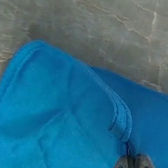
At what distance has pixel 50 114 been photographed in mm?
256

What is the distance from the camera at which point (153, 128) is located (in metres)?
0.283

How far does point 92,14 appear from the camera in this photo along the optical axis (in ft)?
0.886

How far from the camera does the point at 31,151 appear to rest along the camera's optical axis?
256 millimetres

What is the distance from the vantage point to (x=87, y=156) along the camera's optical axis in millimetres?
262

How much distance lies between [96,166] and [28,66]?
0.084 meters

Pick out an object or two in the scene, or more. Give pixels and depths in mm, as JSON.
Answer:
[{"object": "cloth", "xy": [42, 150], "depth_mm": 258}]

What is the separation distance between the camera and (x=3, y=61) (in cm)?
25.2

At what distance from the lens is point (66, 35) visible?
0.265 m

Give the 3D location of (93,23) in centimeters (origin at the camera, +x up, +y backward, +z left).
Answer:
(4.2, -27.1, -0.8)

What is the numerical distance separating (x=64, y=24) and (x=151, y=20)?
0.224 ft

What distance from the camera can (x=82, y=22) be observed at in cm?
26.8

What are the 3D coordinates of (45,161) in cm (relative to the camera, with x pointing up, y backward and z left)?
(-5.3, -25.9, 2.6)

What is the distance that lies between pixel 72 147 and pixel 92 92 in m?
0.041

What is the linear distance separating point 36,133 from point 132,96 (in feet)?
0.248
